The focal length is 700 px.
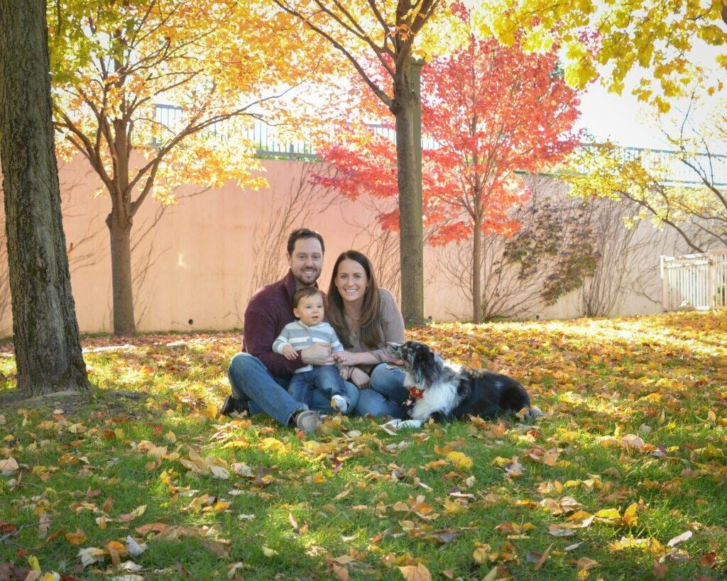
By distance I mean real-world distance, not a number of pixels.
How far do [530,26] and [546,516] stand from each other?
499cm

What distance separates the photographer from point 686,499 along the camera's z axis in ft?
9.45

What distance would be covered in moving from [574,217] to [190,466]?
48.2 feet

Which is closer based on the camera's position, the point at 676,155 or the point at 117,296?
the point at 117,296

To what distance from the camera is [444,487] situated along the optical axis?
305 cm

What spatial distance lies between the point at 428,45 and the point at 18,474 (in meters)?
7.31

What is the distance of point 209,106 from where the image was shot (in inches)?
446

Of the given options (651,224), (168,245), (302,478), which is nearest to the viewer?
(302,478)

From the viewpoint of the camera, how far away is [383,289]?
4.75 m

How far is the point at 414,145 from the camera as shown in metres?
9.91

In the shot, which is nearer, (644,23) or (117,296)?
(644,23)

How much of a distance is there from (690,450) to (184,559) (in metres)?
2.54

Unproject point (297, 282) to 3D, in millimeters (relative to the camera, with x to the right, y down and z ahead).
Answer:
(-436, -52, 4633)

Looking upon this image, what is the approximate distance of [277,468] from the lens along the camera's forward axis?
11.0 feet

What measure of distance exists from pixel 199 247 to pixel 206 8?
482 centimetres

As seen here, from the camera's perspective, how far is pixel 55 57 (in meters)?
6.18

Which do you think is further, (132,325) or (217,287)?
(217,287)

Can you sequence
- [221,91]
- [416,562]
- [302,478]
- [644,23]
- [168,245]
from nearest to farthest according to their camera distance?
[416,562] < [302,478] < [644,23] < [221,91] < [168,245]

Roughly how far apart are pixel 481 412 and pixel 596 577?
6.76 ft

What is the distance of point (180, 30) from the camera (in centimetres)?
1005

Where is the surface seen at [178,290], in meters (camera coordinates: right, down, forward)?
(-3.55, 0.00, 13.41)

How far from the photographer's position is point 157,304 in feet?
43.7

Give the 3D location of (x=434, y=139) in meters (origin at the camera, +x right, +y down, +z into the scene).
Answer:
(1.22, -2.62, 12.07)
